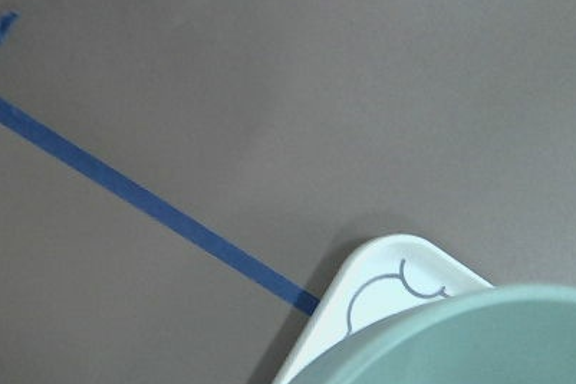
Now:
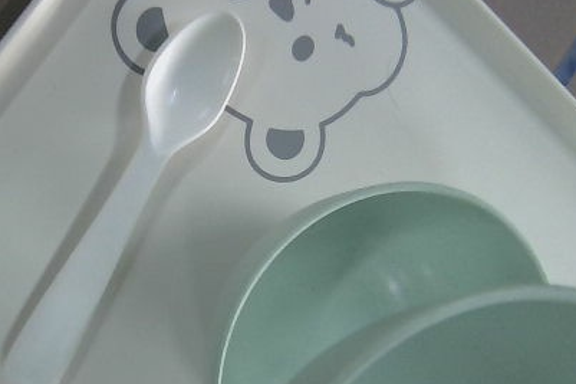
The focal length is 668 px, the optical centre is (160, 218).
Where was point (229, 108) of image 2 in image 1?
out of view
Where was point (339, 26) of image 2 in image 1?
hidden
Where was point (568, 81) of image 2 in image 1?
out of view
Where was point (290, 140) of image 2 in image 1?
out of view
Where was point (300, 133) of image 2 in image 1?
out of view
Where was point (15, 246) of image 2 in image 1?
out of view
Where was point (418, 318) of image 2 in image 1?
moved
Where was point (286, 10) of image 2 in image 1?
hidden
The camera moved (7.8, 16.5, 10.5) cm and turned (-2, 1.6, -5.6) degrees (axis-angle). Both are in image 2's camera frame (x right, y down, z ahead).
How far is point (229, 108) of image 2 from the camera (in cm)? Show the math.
Match in image 1: out of view, so can't triangulate
Depth ≈ 26.1 cm
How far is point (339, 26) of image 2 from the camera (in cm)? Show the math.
Match in image 1: hidden, so can't triangulate
Depth ≈ 26.9 cm
